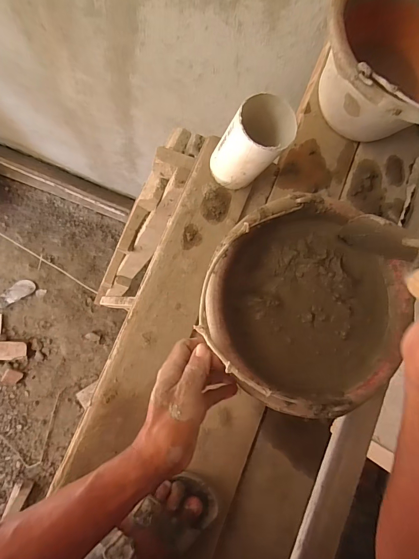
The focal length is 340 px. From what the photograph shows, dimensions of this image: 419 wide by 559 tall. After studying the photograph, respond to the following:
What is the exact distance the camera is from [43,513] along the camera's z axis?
28.2 cm

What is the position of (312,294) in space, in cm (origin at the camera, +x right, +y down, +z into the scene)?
(12.8, 1.9, 42.0)

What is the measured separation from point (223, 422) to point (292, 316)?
211 mm

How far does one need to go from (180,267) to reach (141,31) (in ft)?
2.78

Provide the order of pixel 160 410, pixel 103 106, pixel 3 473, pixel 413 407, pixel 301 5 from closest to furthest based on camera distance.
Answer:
pixel 413 407
pixel 160 410
pixel 301 5
pixel 103 106
pixel 3 473

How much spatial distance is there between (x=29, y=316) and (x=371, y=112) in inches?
97.47

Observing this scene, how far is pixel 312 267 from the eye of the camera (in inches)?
16.50

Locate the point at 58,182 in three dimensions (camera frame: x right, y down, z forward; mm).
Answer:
(-1107, -710, 2483)

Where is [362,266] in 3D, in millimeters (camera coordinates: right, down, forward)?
(192, -17, 425)

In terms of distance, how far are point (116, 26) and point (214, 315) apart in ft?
3.38

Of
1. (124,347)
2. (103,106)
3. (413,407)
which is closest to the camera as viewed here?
(413,407)

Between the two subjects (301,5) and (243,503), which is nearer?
(243,503)

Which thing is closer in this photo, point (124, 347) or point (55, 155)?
point (124, 347)

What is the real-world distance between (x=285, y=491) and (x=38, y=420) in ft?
7.73

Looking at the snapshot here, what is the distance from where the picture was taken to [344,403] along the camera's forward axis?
37.6 cm

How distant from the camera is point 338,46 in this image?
43.6 centimetres

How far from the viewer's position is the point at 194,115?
125.0cm

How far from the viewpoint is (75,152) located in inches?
86.36

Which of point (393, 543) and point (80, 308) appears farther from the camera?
point (80, 308)

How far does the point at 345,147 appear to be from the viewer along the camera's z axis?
60.0cm

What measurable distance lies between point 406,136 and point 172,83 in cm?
79.6

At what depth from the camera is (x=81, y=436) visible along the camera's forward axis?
18.53 inches

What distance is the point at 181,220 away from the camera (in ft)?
1.72
